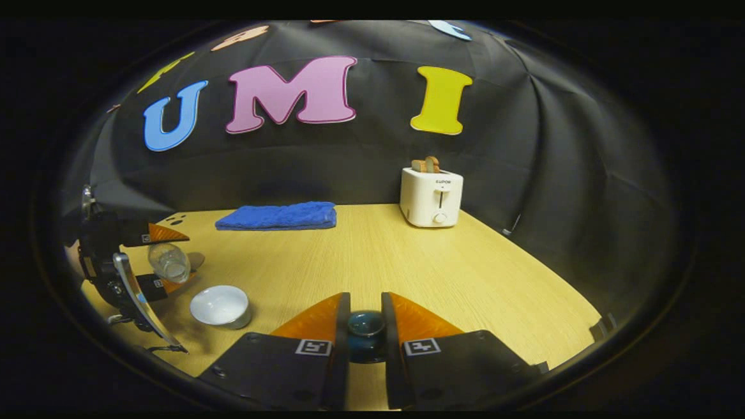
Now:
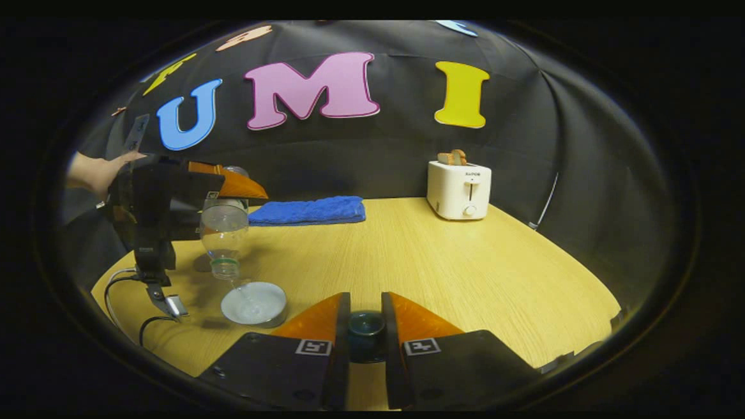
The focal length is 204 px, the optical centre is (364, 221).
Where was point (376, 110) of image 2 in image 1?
[351, 115]
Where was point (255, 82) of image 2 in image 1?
[237, 85]
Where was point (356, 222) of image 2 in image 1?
[326, 228]
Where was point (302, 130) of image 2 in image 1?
[278, 135]
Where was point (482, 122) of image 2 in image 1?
[459, 129]
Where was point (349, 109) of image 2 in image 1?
[325, 114]
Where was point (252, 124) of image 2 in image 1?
[230, 127]
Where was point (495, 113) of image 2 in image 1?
[473, 119]
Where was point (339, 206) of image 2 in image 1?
[310, 212]
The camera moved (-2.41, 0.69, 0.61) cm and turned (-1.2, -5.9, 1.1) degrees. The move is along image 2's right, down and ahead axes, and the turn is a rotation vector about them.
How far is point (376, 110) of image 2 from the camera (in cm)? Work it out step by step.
In image 1: (351, 115)
Lens distortion: too large to triangulate
Depth by eye ~ 51.7 cm
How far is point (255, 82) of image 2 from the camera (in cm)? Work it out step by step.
In image 1: (237, 85)
Lens distortion: too large to triangulate
Depth by eye ~ 41.4 cm
